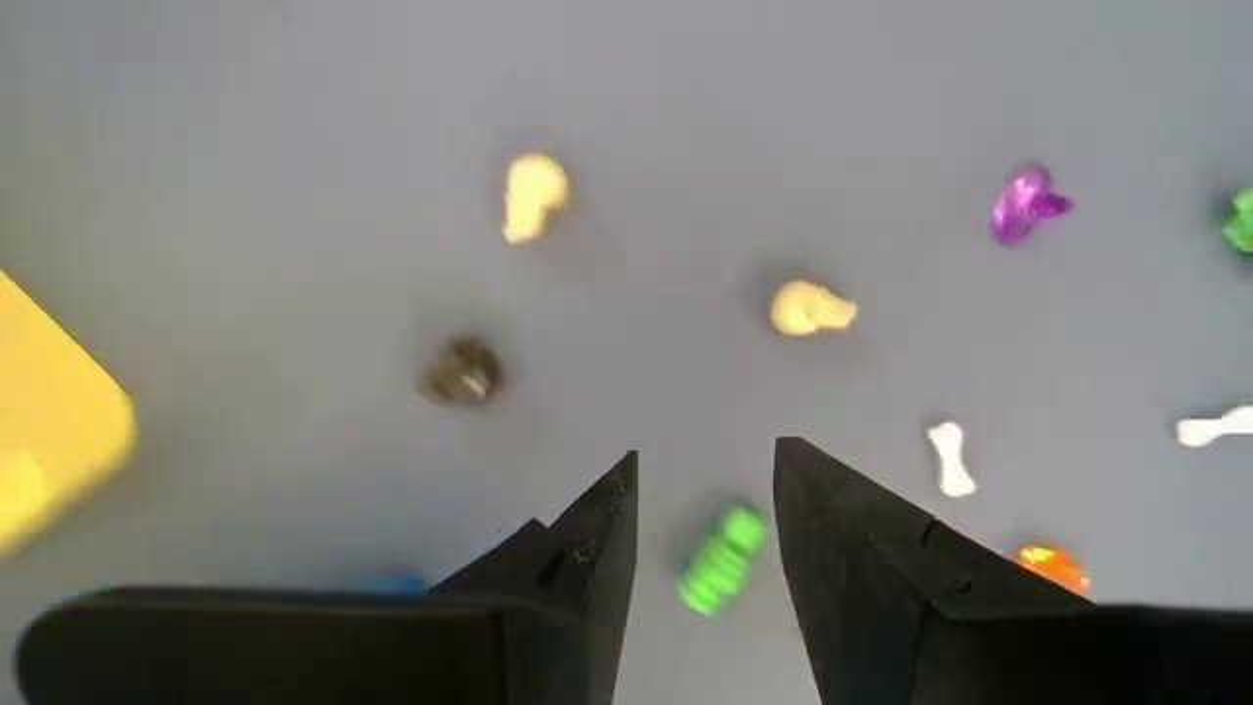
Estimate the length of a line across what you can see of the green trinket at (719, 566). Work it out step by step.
True size ≈ 3.8 cm
Opposite edges: (696, 612), (750, 505)
Apparent size = √((750 - 696)² + (612 - 505)²) = 120 px
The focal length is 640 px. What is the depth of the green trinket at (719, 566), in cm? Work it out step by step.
Depth = focal length · true size / apparent size = 640 · 3.8 / 120 = 20.3 cm
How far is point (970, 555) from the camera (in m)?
0.066
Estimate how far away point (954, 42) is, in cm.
18.4
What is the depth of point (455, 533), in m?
0.206
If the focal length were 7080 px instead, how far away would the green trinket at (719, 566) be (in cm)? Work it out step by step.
Depth = focal length · true size / apparent size = 7080 · 3.8 / 120 = 224.2 cm
